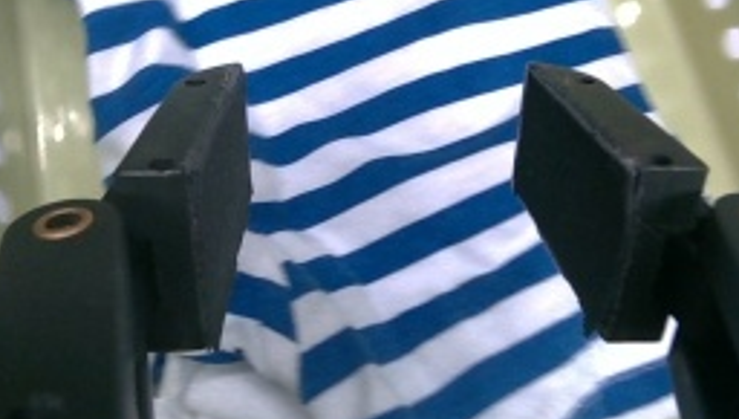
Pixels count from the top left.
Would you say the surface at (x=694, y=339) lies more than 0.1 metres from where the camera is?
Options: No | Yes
No

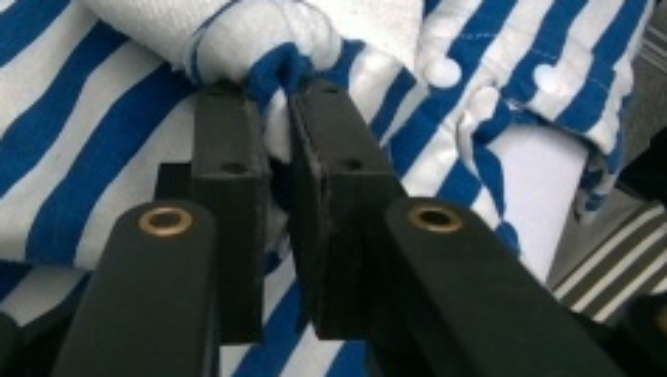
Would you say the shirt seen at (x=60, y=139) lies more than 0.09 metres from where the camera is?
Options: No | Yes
Yes

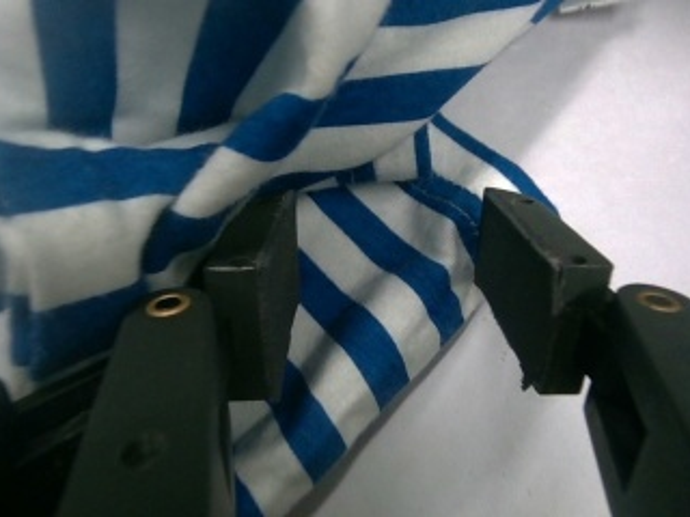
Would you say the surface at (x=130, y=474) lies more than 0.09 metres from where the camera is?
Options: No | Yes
No

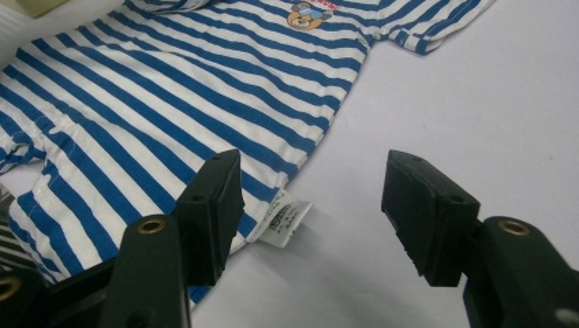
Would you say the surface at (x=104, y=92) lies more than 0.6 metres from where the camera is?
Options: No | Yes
No

